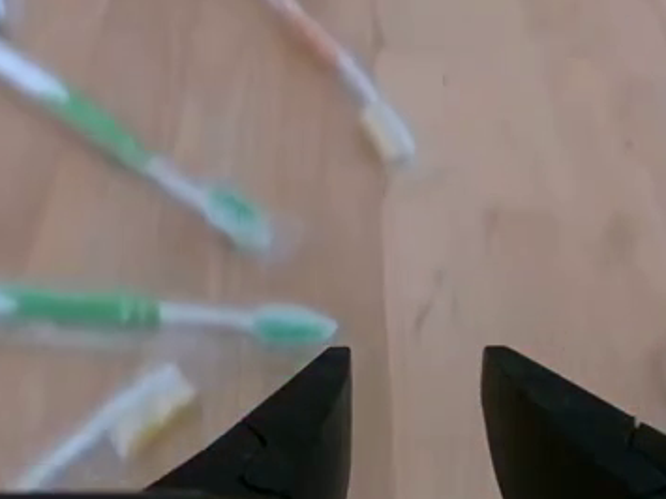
Query: Is it a move to the right to line the TCP up with the toothbrush @ (227, 209)?
Result: No
Query: Distance from the jaw tips to the toothbrush @ (227, 209) along the approach axis, in metres?
Result: 0.145
